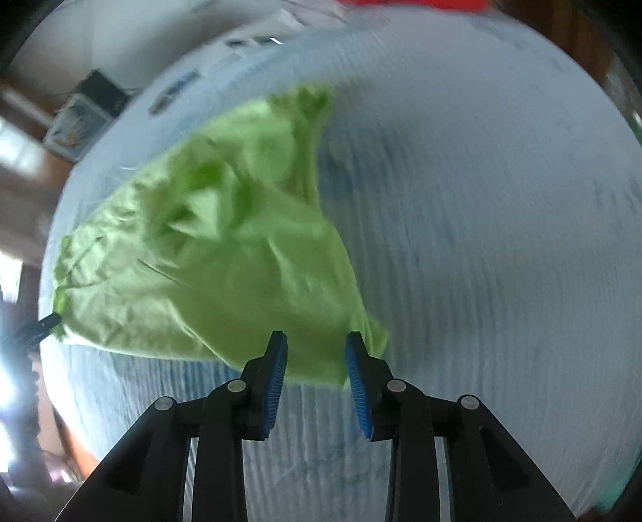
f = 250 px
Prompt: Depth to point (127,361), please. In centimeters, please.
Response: 18.8 centimetres.

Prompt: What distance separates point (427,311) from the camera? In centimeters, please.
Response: 12.8 centimetres.

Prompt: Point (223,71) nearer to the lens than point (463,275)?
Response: Nope.

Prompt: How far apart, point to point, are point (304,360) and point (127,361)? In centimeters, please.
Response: 20.0 centimetres.

